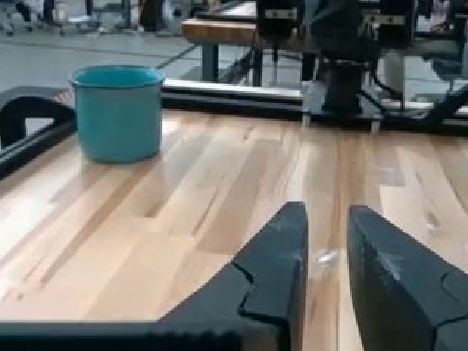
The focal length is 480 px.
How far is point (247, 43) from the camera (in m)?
1.73
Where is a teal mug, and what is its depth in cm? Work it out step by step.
Location: (117, 90)
Opposite edges: (77, 114), (161, 114)
Size in pixels = 161 - 77 = 84 px
Real size ≈ 9.5 cm
Distance = focal length * real size / size in pixels = 480 * 9.5 / 84 = 54.3 cm
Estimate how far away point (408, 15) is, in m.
0.52
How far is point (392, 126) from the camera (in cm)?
74.6
